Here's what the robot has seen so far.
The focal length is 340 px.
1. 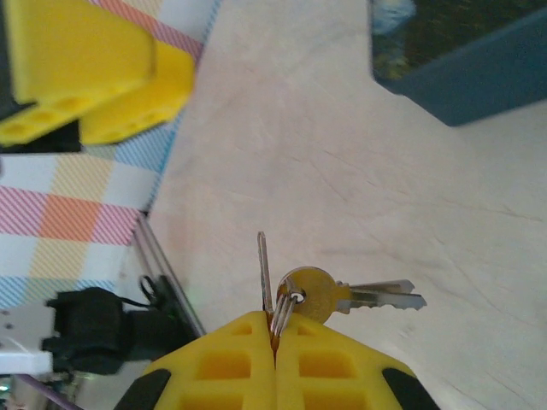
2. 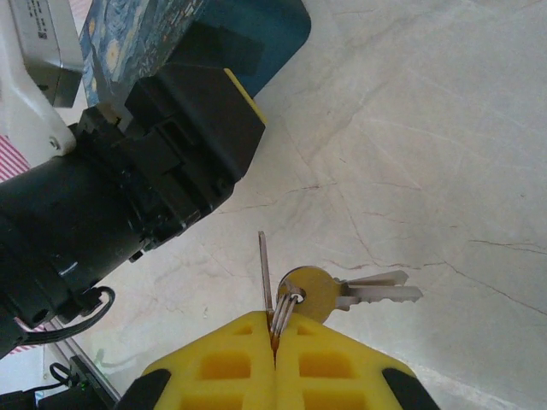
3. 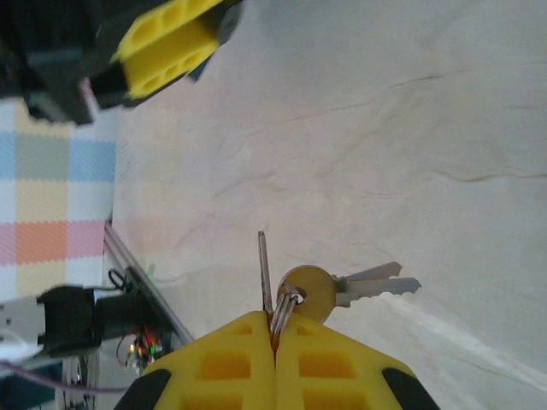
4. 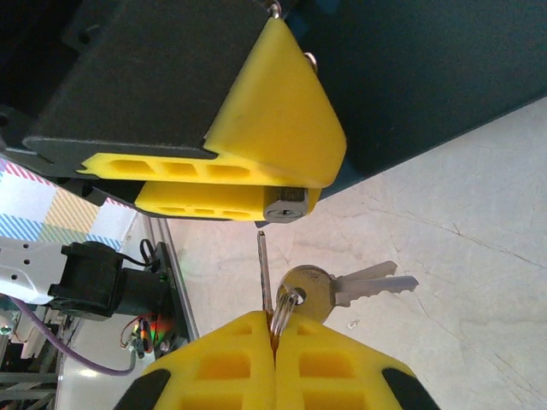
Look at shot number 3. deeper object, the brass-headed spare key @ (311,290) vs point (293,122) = point (293,122)
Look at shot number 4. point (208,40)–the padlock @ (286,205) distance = 49 millimeters
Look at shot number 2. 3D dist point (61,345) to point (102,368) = 207 millimeters
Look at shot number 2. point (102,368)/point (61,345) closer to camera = point (102,368)
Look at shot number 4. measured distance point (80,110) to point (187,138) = 20 millimeters
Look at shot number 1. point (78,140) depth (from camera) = 151 millimeters
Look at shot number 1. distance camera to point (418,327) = 204 millimeters
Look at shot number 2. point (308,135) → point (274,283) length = 103 millimeters
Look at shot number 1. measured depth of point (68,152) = 159 millimeters
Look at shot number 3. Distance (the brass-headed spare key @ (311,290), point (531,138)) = 110 millimeters
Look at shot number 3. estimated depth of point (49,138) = 643 millimeters
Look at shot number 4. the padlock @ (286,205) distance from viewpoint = 99 millimeters
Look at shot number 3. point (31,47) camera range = 97 millimeters
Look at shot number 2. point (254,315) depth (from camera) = 89 millimeters
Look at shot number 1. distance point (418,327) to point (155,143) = 580 millimeters
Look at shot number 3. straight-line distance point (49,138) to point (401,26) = 684 millimeters
